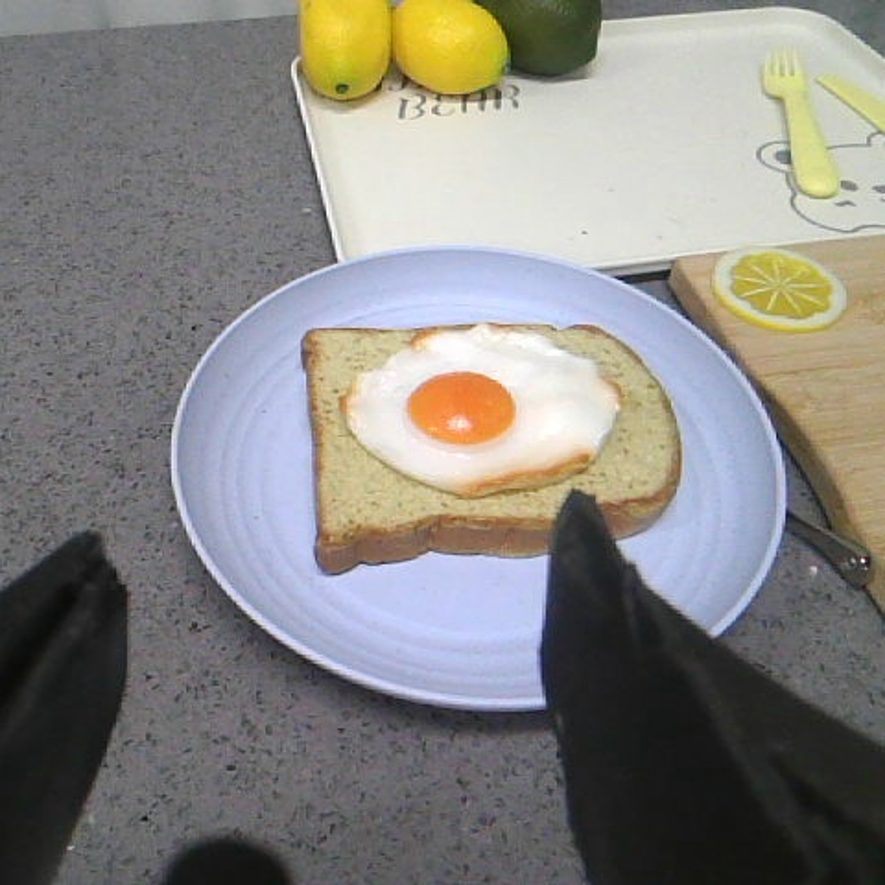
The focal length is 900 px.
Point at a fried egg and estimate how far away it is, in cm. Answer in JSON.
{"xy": [482, 410], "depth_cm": 33.9}
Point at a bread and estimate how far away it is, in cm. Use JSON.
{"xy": [378, 515], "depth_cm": 32.2}
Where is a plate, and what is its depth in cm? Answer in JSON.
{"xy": [439, 627], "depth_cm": 31.5}
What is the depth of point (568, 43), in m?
0.566
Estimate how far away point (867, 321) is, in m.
0.401
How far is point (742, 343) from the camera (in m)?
0.393
